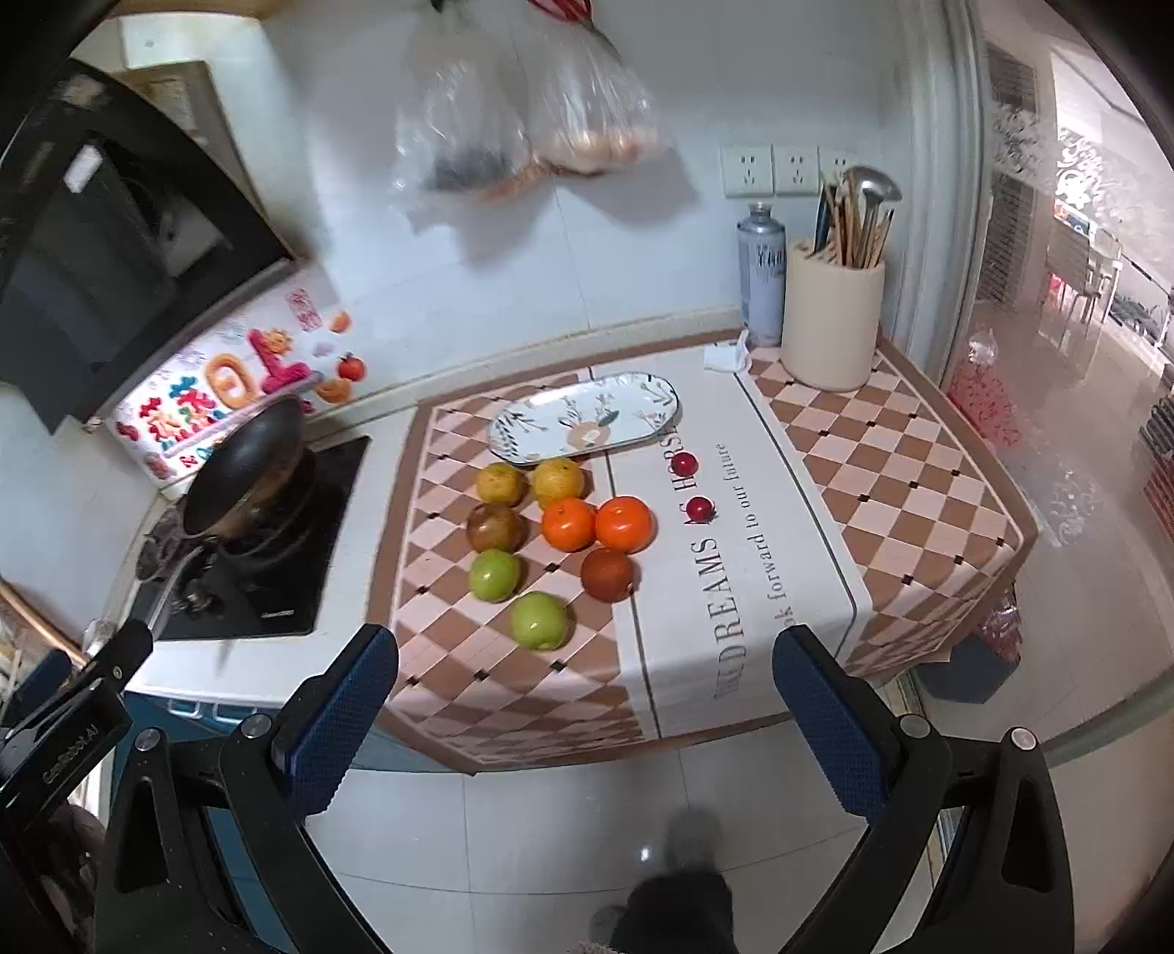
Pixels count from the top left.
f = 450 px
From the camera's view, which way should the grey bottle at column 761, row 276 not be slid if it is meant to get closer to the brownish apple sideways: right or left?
Right.

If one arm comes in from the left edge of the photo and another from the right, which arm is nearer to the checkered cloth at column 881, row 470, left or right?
Right.

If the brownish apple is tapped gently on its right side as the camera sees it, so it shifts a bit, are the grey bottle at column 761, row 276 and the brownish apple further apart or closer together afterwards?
Further apart.

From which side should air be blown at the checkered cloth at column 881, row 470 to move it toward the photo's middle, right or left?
Right.

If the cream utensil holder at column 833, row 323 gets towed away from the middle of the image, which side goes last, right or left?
Left.

